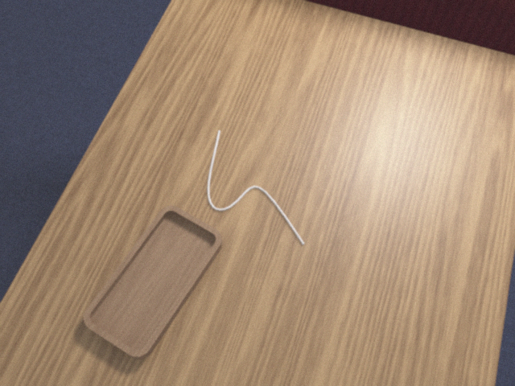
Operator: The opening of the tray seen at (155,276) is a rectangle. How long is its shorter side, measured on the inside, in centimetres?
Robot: 9
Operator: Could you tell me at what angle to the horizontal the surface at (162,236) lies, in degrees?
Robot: 0
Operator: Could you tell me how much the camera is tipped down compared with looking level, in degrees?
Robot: 64
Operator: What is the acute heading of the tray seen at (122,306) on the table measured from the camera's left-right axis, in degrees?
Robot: 59
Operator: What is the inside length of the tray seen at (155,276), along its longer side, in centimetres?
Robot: 20
